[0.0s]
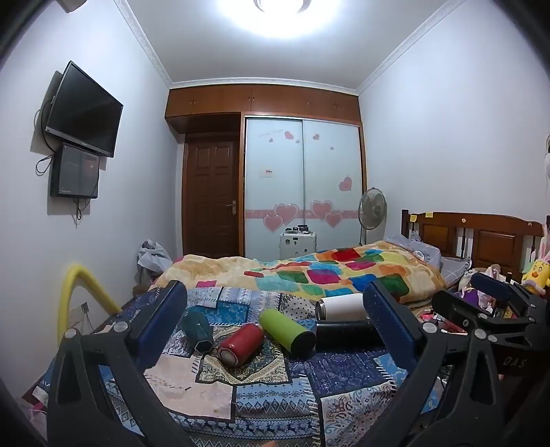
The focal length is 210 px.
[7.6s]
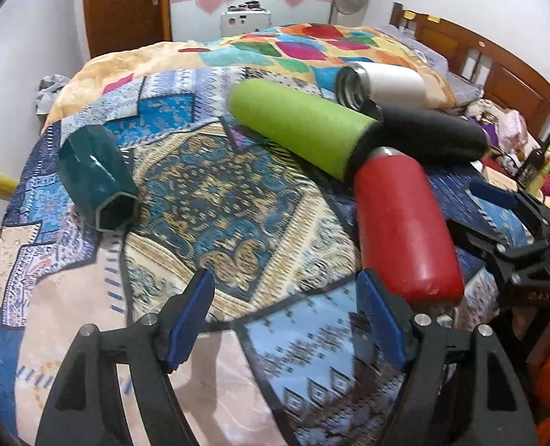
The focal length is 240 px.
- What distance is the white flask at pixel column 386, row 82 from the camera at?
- Close to 24.2 centimetres.
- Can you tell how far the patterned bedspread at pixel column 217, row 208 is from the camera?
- 19.2 centimetres or so.
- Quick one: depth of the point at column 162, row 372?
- 5.4 centimetres.
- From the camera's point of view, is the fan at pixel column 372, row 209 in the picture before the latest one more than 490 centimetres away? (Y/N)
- N.
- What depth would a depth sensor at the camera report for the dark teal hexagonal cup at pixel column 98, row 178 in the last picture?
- The camera is 14.6 centimetres from the dark teal hexagonal cup at pixel column 98, row 178 in the last picture.
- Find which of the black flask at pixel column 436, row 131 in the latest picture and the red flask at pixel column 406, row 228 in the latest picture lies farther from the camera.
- The black flask, it's more distant.
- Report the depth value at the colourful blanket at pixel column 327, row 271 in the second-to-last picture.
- About 107.5 centimetres.
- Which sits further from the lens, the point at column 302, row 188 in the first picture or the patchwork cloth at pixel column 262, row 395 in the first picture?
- It's the point at column 302, row 188 in the first picture.
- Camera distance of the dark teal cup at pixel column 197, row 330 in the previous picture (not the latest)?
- 40.5 centimetres from the camera.
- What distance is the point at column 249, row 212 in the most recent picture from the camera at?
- Maybe 18.9 centimetres.
